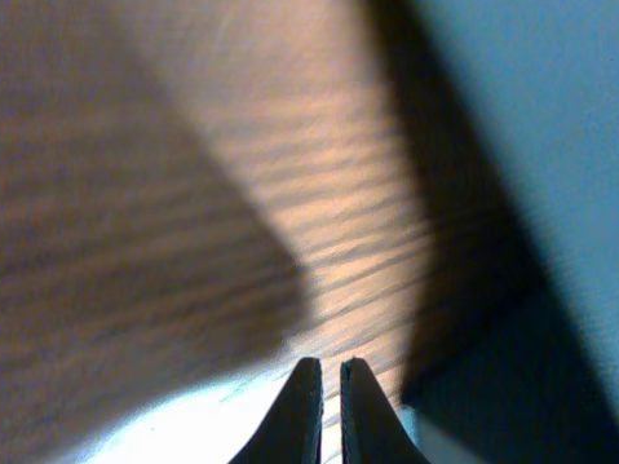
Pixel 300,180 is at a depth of 4 inches.
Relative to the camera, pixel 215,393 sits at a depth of 4 inches.
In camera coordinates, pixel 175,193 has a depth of 3 inches.
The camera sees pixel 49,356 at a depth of 3 inches.
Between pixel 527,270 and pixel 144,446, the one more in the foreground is pixel 144,446.
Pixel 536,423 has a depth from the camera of 4 inches.
